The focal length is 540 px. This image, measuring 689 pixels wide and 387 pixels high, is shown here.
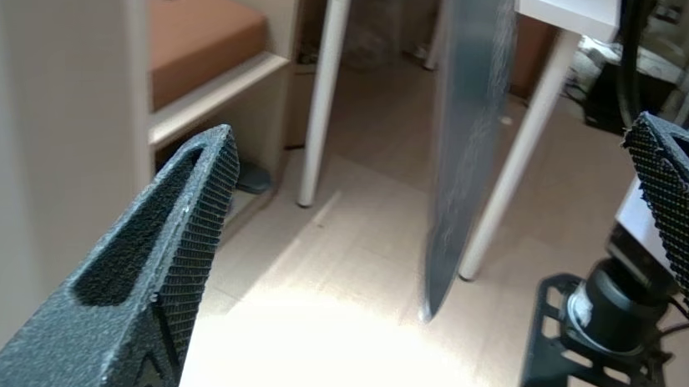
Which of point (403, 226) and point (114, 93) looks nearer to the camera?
point (114, 93)

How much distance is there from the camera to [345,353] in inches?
46.98

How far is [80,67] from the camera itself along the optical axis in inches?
16.58

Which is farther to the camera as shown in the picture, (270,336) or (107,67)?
(270,336)

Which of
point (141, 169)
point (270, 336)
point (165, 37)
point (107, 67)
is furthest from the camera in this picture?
point (270, 336)

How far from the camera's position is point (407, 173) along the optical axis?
1.700 m

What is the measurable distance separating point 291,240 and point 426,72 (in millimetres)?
1145

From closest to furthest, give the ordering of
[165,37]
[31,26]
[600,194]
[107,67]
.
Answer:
[31,26], [107,67], [165,37], [600,194]

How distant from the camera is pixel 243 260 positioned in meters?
1.320

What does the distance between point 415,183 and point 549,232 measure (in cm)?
43.5

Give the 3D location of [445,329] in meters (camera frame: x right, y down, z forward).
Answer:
(0.240, 0.322, 1.295)

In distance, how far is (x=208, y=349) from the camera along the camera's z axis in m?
1.131

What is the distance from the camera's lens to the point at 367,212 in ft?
5.025

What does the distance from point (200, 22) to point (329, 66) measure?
0.280 meters

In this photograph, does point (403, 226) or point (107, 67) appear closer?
point (107, 67)

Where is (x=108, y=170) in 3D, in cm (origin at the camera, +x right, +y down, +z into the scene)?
(-21.0, -2.1, 50.1)

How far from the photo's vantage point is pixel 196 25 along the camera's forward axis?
1.076 metres

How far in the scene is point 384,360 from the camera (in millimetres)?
1200

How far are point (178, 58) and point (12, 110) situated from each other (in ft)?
2.024

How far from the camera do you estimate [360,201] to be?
61.18 inches

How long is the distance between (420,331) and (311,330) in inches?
10.15

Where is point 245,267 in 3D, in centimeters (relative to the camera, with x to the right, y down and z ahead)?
(-23.1, 17.2, 130.4)

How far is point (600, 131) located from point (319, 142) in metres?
1.382
